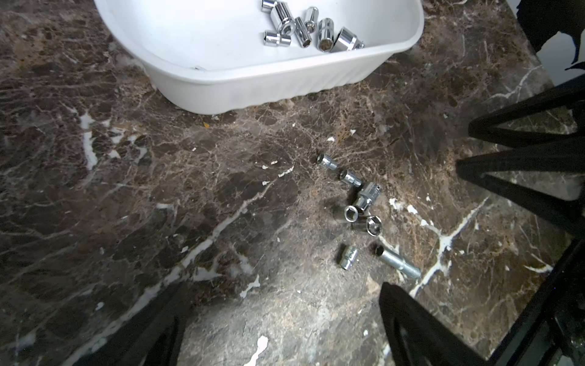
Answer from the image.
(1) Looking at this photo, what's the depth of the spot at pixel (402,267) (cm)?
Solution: about 18.7 centimetres
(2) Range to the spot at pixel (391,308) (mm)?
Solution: about 90 millimetres
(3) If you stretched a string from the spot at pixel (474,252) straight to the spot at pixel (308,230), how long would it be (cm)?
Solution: about 20.2 centimetres
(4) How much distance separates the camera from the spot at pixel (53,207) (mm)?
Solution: about 130 millimetres
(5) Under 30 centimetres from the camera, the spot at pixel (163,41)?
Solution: yes
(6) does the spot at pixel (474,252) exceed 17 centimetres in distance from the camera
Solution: yes
